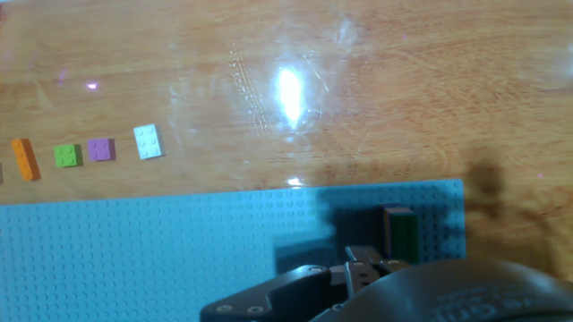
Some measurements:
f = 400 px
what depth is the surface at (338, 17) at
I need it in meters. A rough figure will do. 0.31 meters.
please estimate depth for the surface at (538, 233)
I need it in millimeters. 310 millimeters.
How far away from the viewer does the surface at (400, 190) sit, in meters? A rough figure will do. 0.31 meters.
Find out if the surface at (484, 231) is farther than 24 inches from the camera No.
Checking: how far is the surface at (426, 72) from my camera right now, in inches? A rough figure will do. 12 inches.
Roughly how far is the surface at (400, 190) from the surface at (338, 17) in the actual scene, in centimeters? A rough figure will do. 14 centimeters.
